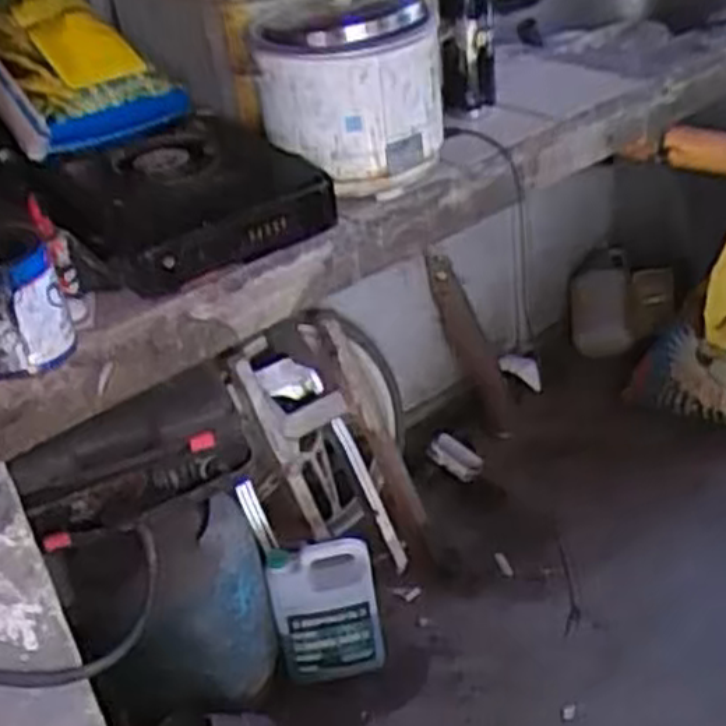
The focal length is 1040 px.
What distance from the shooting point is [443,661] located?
6.068ft

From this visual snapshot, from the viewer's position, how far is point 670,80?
165.5 cm

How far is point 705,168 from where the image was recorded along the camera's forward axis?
7.132 feet

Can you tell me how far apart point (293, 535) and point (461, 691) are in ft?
1.36

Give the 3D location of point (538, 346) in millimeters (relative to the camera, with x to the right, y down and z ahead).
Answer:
(426, -39, 2518)

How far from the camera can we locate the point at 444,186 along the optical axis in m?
1.38

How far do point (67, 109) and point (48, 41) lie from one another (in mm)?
129

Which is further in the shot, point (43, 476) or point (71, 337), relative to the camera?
point (43, 476)

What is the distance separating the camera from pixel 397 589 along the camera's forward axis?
6.438 feet

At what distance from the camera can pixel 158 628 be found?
1.58 metres

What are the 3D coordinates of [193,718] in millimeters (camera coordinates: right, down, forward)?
(-267, 559, 1625)

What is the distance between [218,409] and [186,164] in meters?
0.33

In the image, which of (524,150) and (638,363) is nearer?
(524,150)

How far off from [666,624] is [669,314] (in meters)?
0.91

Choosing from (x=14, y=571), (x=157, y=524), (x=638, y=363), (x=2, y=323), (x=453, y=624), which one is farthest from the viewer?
(x=638, y=363)

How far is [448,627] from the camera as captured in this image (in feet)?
6.24

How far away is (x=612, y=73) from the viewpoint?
1745 mm

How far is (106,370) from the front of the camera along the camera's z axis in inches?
44.94

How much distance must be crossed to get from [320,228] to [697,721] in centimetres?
107.3

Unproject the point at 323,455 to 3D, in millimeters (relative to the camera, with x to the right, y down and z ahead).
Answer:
(-78, 183, 2054)

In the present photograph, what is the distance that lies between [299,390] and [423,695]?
595 mm

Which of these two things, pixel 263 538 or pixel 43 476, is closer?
pixel 43 476

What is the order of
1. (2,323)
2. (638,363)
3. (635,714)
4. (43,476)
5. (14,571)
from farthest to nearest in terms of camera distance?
(638,363) → (635,714) → (43,476) → (14,571) → (2,323)
